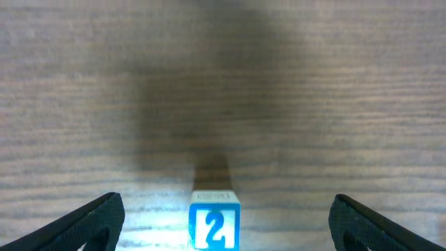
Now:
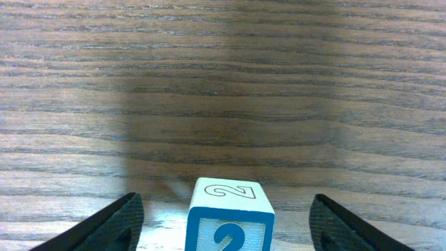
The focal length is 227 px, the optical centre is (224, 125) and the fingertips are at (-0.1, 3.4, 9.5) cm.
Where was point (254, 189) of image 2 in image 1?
[229, 193]
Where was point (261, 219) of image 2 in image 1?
[232, 207]
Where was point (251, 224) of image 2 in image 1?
[226, 211]
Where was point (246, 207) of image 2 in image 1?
[223, 202]
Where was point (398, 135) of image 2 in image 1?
[318, 152]
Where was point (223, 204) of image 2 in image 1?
[210, 201]
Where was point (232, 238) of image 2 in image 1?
[216, 221]
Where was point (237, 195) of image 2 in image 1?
[218, 197]
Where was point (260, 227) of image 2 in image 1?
[232, 212]
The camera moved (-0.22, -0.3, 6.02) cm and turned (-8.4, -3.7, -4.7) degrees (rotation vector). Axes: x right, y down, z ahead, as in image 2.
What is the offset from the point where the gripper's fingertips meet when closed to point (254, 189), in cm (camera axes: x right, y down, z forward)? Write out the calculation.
Match in image 1: (229, 193)
Lens distortion: small
Without the rotation = (229, 193) rotated by (8.4, 3.7, 4.7) degrees = (239, 159)
Parallax in y = 159 - 189 = -30 px
Pixels from centre = 159 - 125 = 34 px
Depth = (focal length * move down - pixels from centre * move ahead) / parallax = (227 * (-0.3) - 34 * 6.02) / (-30) = (-68.1 - 204.68) / (-30) = -272.78 / (-30) = 9.1 cm
Right of the camera = (x - centre x) * depth / focal length = (254 - 224) * 9.1 / 227 = 1.2 cm
Down from the camera = (y - centre y) * depth / focal length = (189 - 125) * 9.1 / 227 = 2.6 cm
From the fingertips = (right, down, depth) - fingertips = (1.2, 2.6, 9.1) - (-0.1, 3.4, 9.5) = (1.3, -0.8, -0.4) cm
Would closing now pinch that exact spot? yes
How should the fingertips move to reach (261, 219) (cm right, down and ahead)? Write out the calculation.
Match in image 1: (232, 207)
Lens distortion: small
Without the rotation = (232, 207) rotated by (8.4, 3.7, 4.7) degrees = (241, 172)
Parallax in y = 172 - 219 = -47 px
Pixels from centre = 172 - 125 = 47 px
Depth = (focal length * move down - pixels from centre * move ahead) / parallax = (227 * (-0.3) - 47 * 6.02) / (-47) = (-68.1 - 282.94) / (-47) = -351.04 / (-47) = 7.5 cm
Right of the camera = (x - centre x) * depth / focal length = (261 - 224) * 7.5 / 227 = 1.2 cm
Down from the camera = (y - centre y) * depth / focal length = (219 - 125) * 7.5 / 227 = 3.1 cm
From the fingertips = (right, down, depth) - fingertips = (1.2, 3.1, 7.5) - (-0.1, 3.4, 9.5) = (1.3, -0.3, -2.0) cm
Would closing now pinch that exact spot? maybe
